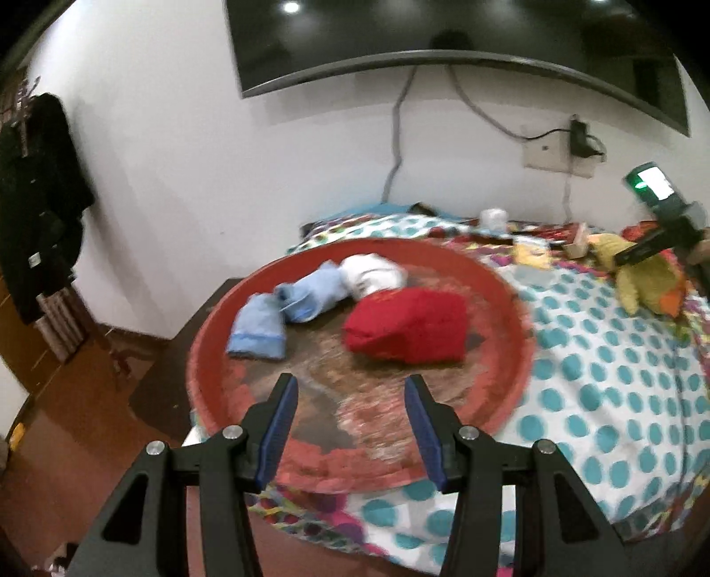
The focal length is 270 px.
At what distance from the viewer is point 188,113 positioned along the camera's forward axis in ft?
1.538

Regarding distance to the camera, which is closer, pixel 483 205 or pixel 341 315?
pixel 341 315

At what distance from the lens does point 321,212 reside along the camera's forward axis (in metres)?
0.582

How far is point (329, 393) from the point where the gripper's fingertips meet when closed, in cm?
10.2

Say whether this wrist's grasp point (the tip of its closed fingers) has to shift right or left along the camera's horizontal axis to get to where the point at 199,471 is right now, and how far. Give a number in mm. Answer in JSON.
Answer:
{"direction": "left", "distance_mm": 40}

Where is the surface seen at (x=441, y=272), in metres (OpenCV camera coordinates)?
(0.119, -0.044, 0.340)

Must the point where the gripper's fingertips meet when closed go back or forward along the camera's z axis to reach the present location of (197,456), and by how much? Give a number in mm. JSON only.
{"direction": "back", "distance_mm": 66}

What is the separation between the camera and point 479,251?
0.378 metres

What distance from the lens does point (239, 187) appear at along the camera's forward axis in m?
0.584

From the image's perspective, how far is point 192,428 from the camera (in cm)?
36.3

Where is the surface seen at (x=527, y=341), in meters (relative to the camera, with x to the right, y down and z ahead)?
(0.139, 0.028, 0.181)

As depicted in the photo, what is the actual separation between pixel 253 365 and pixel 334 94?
19.47 inches

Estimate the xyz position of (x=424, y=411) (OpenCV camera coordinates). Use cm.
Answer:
(2.6, 3.7, 8.8)

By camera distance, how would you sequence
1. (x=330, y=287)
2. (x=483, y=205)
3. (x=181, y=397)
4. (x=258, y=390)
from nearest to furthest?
1. (x=258, y=390)
2. (x=330, y=287)
3. (x=181, y=397)
4. (x=483, y=205)

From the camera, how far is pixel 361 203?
0.546 meters

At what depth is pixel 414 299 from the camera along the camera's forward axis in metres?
0.218

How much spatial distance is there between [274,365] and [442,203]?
441mm

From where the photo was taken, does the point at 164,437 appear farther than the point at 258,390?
Yes

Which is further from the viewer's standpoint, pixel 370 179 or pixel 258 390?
pixel 370 179

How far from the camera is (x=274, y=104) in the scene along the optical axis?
17.36 inches

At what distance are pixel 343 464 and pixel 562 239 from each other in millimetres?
463

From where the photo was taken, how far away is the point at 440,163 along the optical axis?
451 millimetres

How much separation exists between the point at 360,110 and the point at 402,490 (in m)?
0.563

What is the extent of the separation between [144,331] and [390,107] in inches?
63.12

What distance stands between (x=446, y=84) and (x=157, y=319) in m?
1.431

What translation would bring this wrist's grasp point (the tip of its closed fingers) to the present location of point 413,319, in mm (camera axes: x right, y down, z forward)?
(49, -24, 79)

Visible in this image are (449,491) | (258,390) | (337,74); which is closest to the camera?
(449,491)
